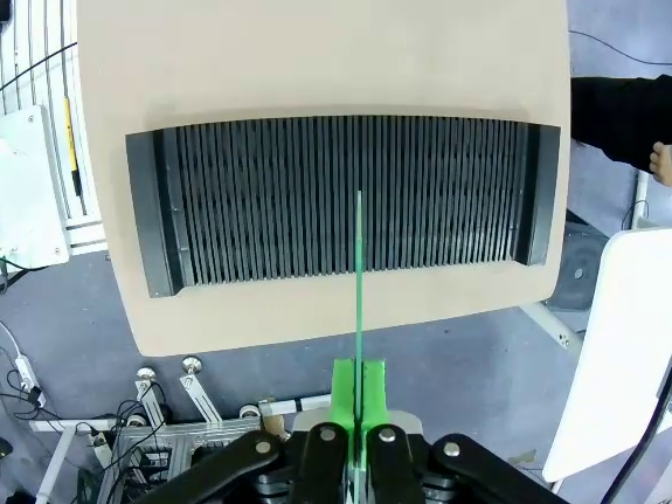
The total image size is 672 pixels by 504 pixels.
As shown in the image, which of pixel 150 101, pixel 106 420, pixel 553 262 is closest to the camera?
pixel 150 101

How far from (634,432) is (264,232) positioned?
998 millimetres

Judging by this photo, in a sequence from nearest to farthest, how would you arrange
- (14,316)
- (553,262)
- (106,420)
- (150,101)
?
(150,101)
(553,262)
(14,316)
(106,420)

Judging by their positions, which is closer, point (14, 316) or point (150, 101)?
point (150, 101)

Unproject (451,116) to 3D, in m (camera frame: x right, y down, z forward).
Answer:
(0.134, -0.160, 0.462)

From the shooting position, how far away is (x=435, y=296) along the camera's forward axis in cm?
53.6

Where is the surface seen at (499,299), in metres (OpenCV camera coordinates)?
(0.230, 0.066, 0.556)

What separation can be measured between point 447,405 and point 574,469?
1.038m

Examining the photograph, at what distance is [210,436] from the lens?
4.779 feet

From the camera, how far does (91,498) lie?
4.971 ft

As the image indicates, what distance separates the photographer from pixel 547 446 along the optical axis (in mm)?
2077

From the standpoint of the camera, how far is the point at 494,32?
0.432 metres

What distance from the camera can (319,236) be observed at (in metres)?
0.466

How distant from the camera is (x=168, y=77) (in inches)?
15.81

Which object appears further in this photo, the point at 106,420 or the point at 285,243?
the point at 106,420

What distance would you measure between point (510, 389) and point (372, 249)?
5.599 ft

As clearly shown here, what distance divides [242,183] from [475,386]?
168.8 cm

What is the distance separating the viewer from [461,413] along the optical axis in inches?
72.01

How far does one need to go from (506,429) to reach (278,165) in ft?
6.756

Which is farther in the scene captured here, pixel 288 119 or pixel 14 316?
pixel 14 316

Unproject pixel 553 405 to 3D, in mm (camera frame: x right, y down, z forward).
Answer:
(1169, 815, 1937)

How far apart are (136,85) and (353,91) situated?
240 mm

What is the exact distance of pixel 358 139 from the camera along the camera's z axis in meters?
0.436
